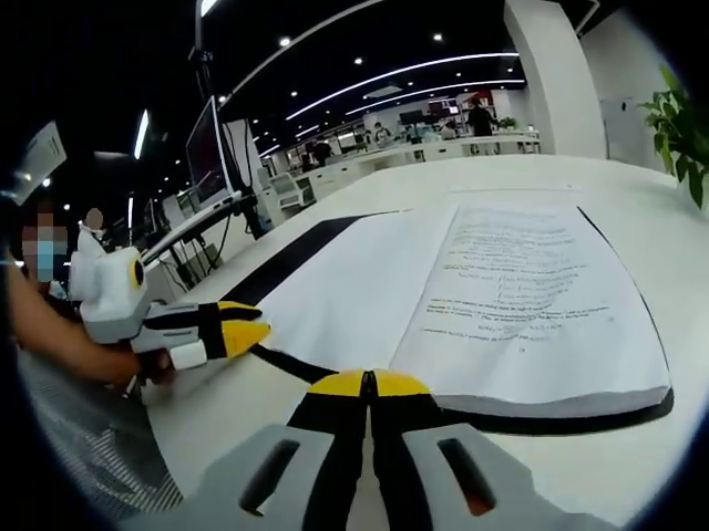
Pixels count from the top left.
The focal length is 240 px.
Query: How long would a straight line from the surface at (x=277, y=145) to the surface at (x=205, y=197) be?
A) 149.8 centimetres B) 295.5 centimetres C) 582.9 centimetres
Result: C
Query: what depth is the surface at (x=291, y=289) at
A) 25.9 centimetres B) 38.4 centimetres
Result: A
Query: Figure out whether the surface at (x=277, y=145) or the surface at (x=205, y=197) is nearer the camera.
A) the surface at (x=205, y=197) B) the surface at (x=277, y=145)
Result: A
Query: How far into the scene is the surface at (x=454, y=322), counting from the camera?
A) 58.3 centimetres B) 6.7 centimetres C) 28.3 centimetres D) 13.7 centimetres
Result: D
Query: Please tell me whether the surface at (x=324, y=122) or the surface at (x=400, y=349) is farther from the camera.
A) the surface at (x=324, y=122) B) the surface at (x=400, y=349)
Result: A
